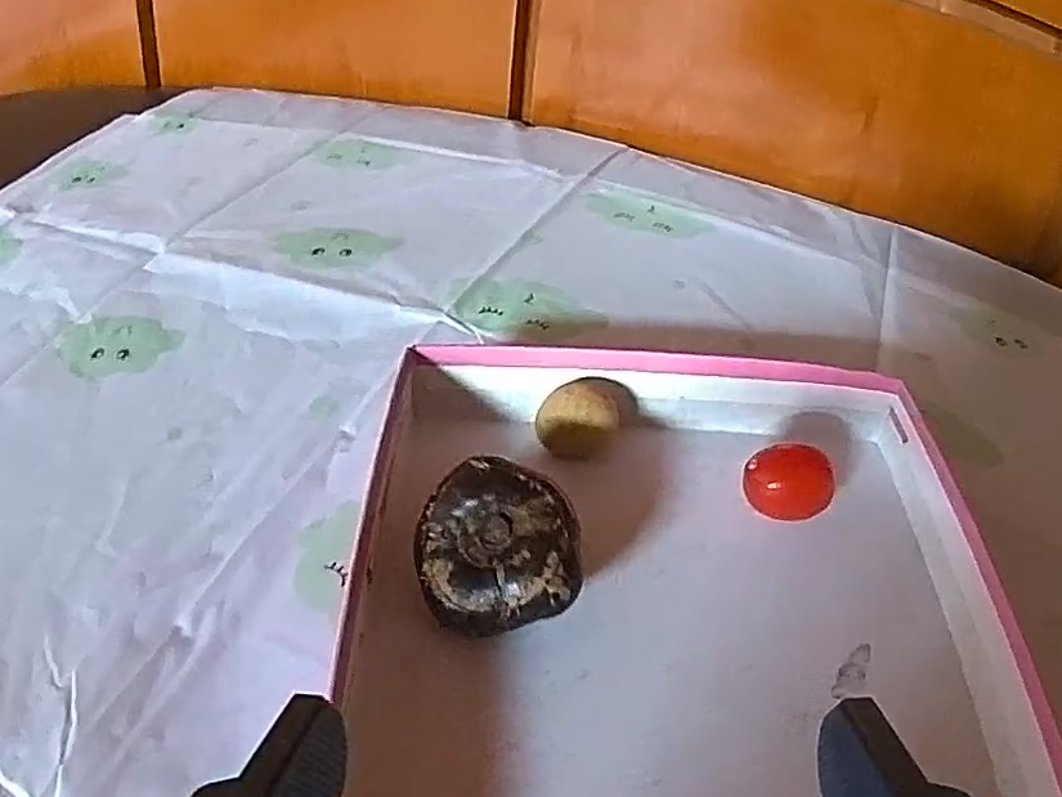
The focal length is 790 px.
line length the red tomato at x=789, y=480 to the dark mangosteen-like fruit at x=500, y=545 (cm): 10.2
width of the yellow-brown fruit at x=583, y=416 (cm): 2.9
the dark mangosteen-like fruit at x=500, y=545 breadth (cm): 4.8
